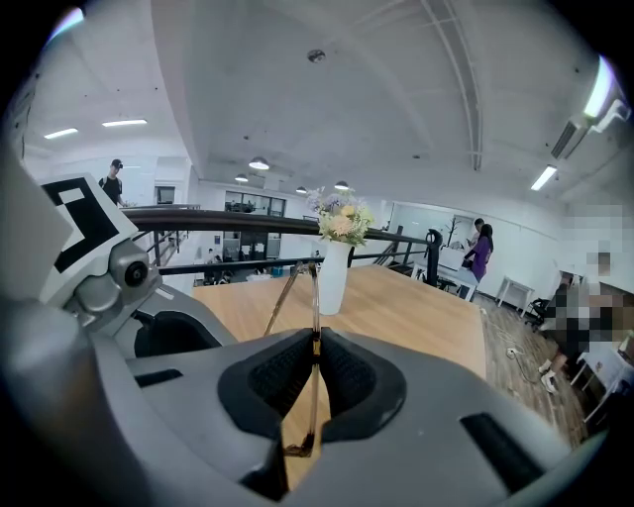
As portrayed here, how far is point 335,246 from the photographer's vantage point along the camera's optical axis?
15.99 inches

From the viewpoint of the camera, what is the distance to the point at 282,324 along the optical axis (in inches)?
14.92

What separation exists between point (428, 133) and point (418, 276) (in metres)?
3.311

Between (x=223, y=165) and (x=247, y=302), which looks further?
(x=223, y=165)

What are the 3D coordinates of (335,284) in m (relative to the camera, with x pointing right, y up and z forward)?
(0.047, -0.089, 0.429)

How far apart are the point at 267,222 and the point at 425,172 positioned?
5.158m

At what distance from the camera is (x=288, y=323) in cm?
38.9

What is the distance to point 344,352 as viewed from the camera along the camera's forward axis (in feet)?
0.251

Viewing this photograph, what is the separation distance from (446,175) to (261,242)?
21.602 feet

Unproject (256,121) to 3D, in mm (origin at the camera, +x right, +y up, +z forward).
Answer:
(-1509, 3189, 2710)

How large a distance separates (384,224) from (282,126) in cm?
450.7

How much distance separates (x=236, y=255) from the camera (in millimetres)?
5099

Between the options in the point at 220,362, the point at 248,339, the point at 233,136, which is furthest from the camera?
the point at 233,136

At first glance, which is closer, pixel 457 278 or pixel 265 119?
pixel 457 278

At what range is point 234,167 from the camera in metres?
4.648

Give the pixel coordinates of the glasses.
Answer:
(315, 296)

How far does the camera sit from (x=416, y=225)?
4.446 meters

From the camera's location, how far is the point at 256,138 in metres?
3.367
